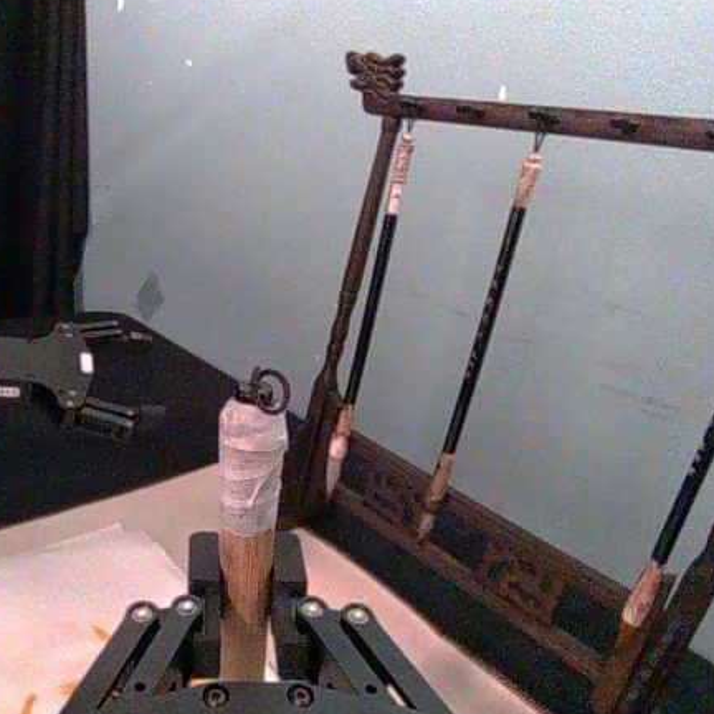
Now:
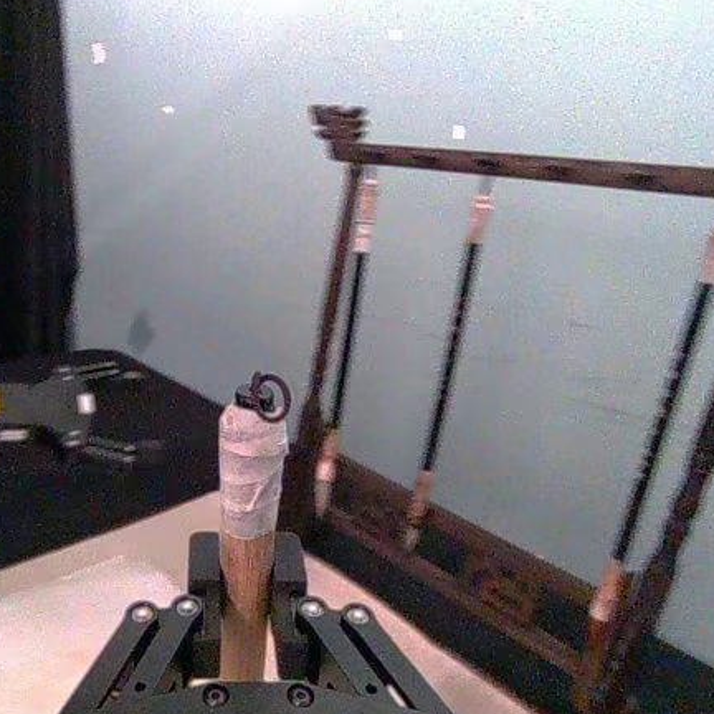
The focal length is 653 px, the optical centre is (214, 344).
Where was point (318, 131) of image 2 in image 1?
[353, 80]
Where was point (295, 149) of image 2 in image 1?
[324, 105]
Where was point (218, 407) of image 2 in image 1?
[225, 376]
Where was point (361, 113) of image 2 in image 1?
[402, 61]
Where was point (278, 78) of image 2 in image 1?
[310, 28]
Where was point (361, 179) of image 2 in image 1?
[397, 134]
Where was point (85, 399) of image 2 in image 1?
[84, 358]
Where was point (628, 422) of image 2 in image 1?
[671, 415]
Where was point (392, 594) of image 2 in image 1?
[401, 581]
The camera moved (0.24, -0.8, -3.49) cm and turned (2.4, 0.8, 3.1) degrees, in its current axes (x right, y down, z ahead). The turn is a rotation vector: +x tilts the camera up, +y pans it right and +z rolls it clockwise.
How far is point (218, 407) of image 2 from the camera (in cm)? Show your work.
Match in image 1: (225, 376)
Lens distortion: small
Without the rotation = (225, 376) rotated by (-2.4, -0.8, -3.1) degrees = (218, 403)
Shift in y = 403 - 407 = -4 px, too small to triangulate
Depth: about 87.0 cm
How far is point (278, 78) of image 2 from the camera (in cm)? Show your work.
Match in image 1: (310, 28)
Lens distortion: small
Without the rotation = (310, 28) rotated by (-2.4, -0.8, -3.1) degrees = (283, 57)
Shift in y = 57 - 78 = -21 px
Pixels from centre = 57 - 344 = -287 px
Depth = (focal length * move down - pixels from centre * move ahead) / shift = (653 * (-0.8) - (-287) * (-3.49)) / (-21) = (-522.4 - 1001.63) / (-21) = -1524.03 / (-21) = 72.6 cm
